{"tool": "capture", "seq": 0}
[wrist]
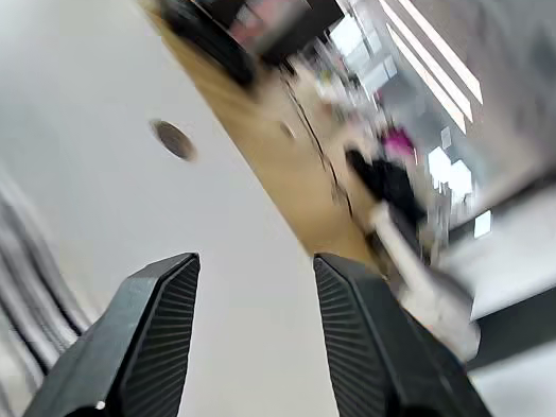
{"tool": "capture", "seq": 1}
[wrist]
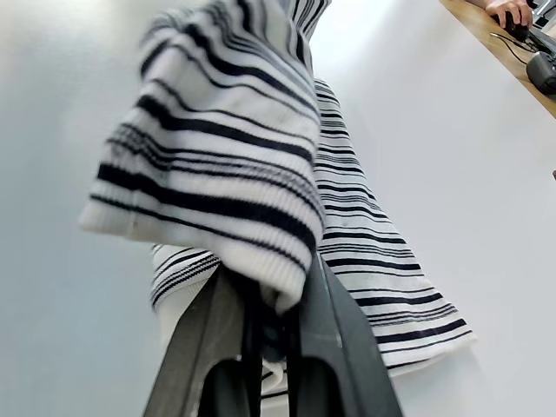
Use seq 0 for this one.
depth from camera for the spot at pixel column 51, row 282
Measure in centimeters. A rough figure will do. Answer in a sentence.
The range from the camera to the spot at pixel column 51, row 282 is 15 cm.
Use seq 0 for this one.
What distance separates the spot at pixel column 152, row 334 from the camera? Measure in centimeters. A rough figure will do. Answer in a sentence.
The spot at pixel column 152, row 334 appears at a camera distance of 6 cm.
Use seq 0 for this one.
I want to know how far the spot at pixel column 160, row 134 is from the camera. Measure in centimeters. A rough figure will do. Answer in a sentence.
The distance between the lens and the spot at pixel column 160, row 134 is 31 cm.
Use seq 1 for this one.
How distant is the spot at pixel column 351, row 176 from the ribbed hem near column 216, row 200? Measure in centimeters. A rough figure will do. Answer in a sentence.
Taking depth into account, the ribbed hem near column 216, row 200 and the spot at pixel column 351, row 176 are 14 cm apart.
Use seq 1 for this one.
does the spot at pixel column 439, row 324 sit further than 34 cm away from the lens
No.
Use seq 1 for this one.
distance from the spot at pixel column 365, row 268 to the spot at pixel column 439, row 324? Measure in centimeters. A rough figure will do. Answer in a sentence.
The distance from the spot at pixel column 365, row 268 to the spot at pixel column 439, row 324 is 5 cm.
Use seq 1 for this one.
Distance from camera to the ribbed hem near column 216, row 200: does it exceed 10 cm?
No.
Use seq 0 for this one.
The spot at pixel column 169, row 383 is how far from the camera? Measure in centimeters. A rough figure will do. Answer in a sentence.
The camera depth at the spot at pixel column 169, row 383 is 7 cm.
